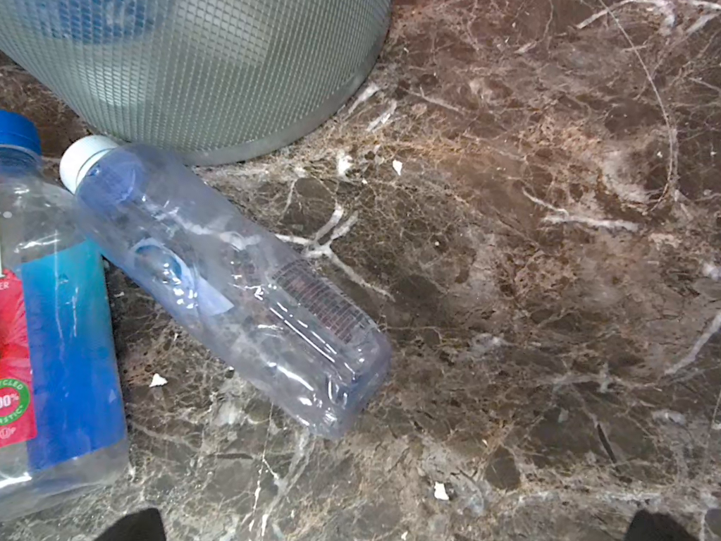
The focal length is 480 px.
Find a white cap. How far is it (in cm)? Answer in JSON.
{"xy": [88, 150], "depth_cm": 23.1}
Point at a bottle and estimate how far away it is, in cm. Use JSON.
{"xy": [17, 400], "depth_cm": 17.9}
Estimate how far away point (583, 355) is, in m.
0.231
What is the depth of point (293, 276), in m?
0.199
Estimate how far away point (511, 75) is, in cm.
27.6
